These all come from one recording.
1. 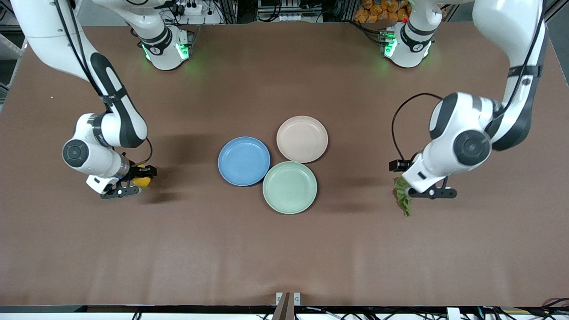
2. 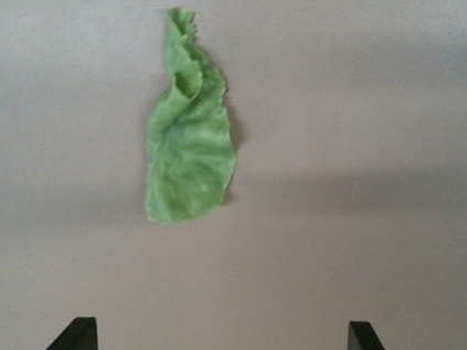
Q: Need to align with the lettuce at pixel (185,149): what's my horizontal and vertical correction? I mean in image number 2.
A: 4 centimeters left and 7 centimeters up to line up with the lettuce at pixel (185,149).
